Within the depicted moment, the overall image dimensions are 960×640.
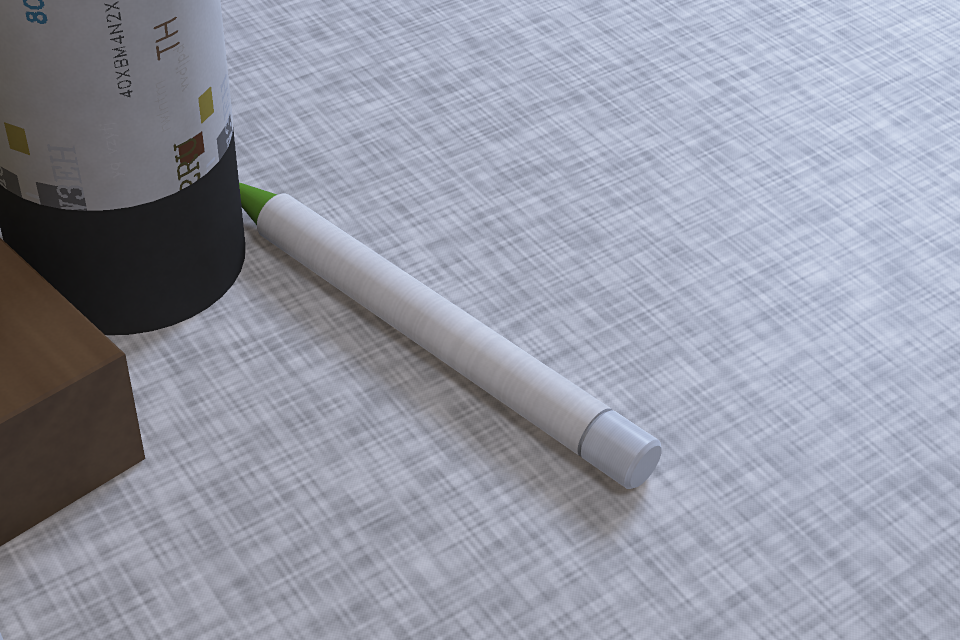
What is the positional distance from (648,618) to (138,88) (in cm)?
15.7

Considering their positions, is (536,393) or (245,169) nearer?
(536,393)

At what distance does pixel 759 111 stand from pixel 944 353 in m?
0.106

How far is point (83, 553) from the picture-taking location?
0.320 m

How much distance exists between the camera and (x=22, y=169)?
1.103 feet

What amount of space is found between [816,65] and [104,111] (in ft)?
0.775

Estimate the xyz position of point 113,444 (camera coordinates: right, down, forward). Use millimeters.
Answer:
(-81, 27, 328)

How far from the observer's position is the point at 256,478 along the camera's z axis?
336 mm

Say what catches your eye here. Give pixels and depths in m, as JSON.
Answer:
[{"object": "marker", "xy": [457, 338], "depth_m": 0.354}]

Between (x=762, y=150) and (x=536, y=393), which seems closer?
(x=536, y=393)

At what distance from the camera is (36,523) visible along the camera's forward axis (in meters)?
0.324

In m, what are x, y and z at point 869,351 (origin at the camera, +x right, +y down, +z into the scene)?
(0.097, 0.008, 0.372)

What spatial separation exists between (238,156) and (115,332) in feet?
0.251

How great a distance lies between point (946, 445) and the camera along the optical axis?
350 mm

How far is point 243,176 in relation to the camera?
1.362 feet

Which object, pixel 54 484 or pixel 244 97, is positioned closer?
pixel 54 484

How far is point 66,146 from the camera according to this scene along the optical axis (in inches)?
12.91

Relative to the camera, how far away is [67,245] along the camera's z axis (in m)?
0.349
